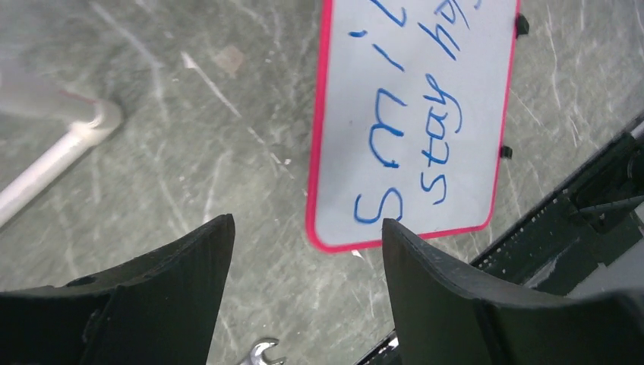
(1) Need depth of the point at [611, 155] from the camera. Give it in mm.
Solution: about 431 millimetres
(2) Find the distance between the point at [116, 87] and the camera. Give it in mm.
Solution: about 377 millimetres
(3) What depth would a depth sensor at the camera report for the point at [331, 322] (mm)?
Solution: about 420 millimetres
(4) how far between the point at [611, 155] and the point at [331, 322]
Give it in mm.
Solution: about 431 millimetres
